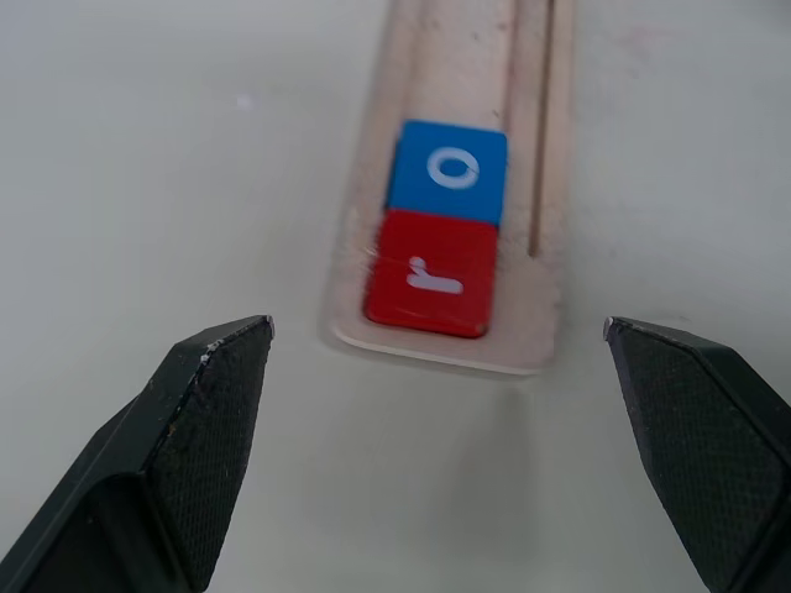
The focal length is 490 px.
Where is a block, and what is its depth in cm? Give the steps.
Pixel: (449, 167)
Edge pixels: (394, 161), (505, 179)
Span in the image = sqrt((505 - 394)^2 + (179 - 161)^2) = 112 px
Real span ≈ 3.2 cm
Distance = focal length * real span / span in the image = 490 * 3.2 / 112 = 14.0 cm
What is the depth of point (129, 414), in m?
0.064
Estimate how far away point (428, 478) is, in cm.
11.0
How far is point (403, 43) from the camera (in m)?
0.157
